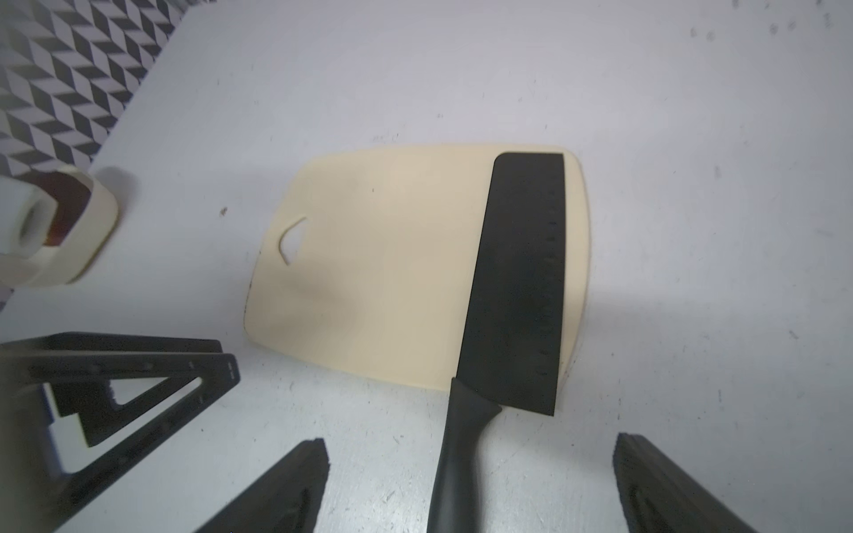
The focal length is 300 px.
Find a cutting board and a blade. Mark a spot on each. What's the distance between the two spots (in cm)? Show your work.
Cutting board: at (362, 308), depth ≈ 23.8 cm
Blade: at (508, 367), depth ≈ 19.2 cm
Gap across the image ≈ 10.9 cm
Depth gap = 23.8 − 19.2 = 4.6 cm
Straight-line distance = √(gap across the image² + depth gap²) = √(10.9² + 4.6²) = 11.8 cm
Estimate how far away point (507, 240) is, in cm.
22.2
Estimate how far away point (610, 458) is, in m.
0.167
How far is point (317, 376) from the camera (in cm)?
22.9
